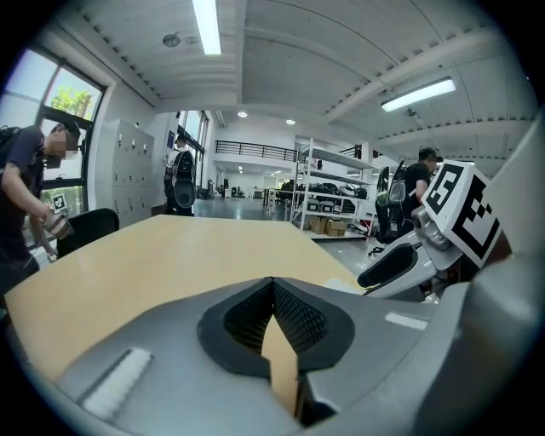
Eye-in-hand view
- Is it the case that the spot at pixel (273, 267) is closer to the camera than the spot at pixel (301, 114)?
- yes
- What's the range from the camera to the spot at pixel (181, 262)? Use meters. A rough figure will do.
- roughly 0.3m
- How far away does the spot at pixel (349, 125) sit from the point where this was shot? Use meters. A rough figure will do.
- roughly 2.4m
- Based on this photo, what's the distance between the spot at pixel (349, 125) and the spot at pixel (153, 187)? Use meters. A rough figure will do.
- roughly 4.7m
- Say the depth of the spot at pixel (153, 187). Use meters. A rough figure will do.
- roughly 2.2m
